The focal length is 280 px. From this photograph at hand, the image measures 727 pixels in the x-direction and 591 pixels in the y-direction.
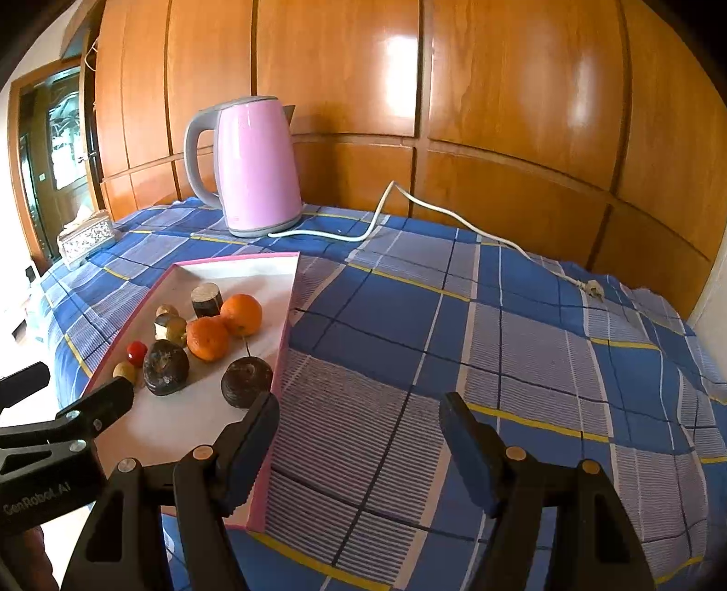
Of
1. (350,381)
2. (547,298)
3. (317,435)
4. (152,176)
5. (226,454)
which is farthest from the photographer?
(152,176)

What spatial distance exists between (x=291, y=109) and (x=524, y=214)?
1.489 feet

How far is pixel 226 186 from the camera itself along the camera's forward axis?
411 mm

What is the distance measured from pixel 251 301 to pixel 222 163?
297mm

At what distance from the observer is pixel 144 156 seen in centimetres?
71.4

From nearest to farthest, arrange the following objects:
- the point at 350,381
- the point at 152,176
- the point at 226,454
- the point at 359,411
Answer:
the point at 226,454
the point at 359,411
the point at 350,381
the point at 152,176

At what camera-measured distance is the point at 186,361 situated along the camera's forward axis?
0.201m

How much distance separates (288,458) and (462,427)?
0.133m

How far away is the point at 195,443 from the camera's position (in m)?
0.160

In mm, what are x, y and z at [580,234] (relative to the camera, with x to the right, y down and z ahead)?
(415, -127, 417)

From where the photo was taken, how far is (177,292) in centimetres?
31.6

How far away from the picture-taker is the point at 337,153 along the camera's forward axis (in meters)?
0.527

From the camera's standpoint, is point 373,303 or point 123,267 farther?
point 123,267

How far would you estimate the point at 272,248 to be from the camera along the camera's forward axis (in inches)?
16.27

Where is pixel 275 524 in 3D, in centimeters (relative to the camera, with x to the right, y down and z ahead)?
(-5.3, 13.7, 12.3)

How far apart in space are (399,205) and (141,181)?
100.2cm

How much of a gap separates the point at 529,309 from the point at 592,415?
16.5 centimetres

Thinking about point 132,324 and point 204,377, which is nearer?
point 204,377

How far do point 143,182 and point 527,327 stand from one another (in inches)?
49.05

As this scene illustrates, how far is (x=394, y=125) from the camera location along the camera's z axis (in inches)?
18.06

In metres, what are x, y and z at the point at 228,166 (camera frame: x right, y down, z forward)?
(-0.217, -0.213, 0.389)

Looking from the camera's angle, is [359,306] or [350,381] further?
[359,306]

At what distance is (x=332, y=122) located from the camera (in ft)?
1.620
